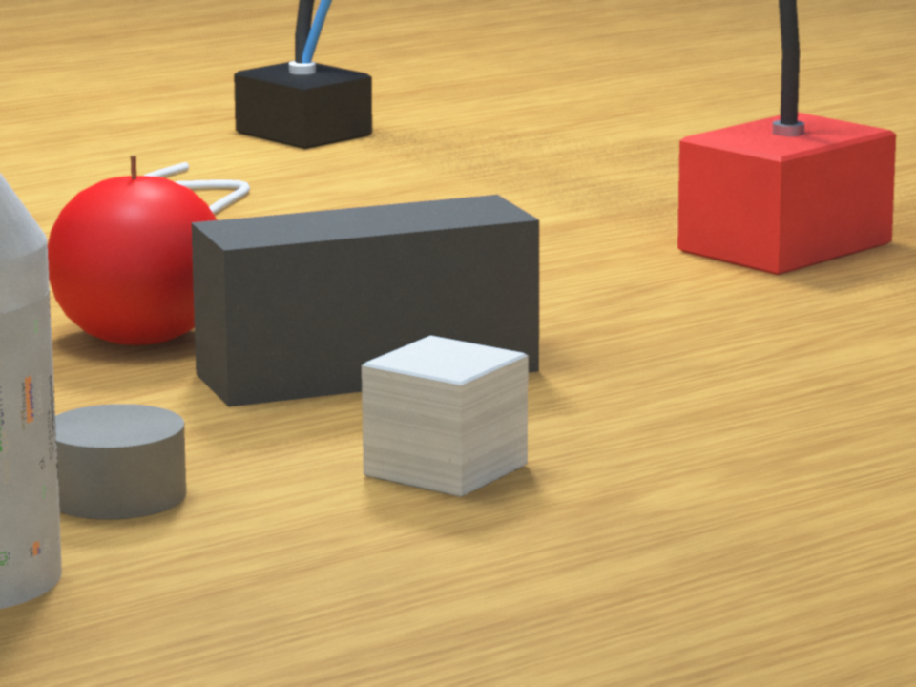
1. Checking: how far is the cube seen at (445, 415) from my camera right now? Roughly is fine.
Somewhere near 1.1 m.
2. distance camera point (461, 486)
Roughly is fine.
Roughly 1.1 m.
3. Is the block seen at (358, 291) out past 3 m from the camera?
nope
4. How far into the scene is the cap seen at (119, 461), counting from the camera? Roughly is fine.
Maybe 1.1 m.
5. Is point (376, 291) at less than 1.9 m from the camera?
yep
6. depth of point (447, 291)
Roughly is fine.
About 1.2 m.
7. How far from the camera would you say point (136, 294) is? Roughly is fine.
It's about 1.2 m away.
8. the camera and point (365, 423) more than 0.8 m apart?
yep
